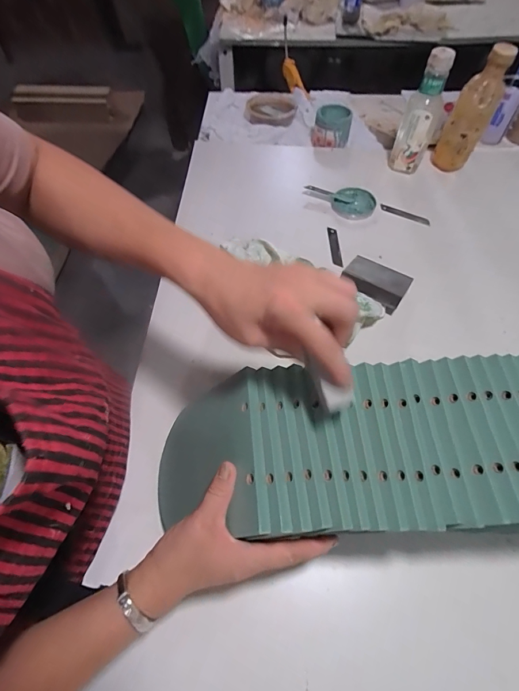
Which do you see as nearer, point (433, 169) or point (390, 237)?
point (390, 237)

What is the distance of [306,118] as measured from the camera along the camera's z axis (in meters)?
0.891

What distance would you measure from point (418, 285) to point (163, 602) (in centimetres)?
63.1

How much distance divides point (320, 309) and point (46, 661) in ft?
1.083

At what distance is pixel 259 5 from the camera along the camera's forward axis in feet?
4.236

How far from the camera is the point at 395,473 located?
0.301 meters

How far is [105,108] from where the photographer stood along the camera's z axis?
2321mm

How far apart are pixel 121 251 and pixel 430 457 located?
0.320m

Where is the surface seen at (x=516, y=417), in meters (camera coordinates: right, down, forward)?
(0.229, 0.064, 0.318)

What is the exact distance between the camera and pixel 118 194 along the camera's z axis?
0.325 metres

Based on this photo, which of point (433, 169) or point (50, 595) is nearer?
point (50, 595)

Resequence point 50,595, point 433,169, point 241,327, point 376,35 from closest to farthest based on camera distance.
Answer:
point 241,327, point 50,595, point 433,169, point 376,35

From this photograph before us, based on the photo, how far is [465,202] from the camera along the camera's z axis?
67.6cm

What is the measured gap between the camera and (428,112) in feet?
2.094

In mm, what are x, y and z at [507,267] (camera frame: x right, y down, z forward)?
(432, -136, 620)

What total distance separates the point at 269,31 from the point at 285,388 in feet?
4.516

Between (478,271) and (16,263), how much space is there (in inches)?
26.82

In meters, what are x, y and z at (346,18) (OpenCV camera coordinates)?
(0.305, -1.146, 1.246)

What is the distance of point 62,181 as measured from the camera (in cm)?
31.0

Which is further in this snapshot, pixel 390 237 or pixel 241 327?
pixel 390 237

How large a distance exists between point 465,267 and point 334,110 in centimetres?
46.7

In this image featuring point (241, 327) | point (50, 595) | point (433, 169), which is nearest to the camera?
point (241, 327)

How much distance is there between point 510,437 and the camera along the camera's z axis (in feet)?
1.013
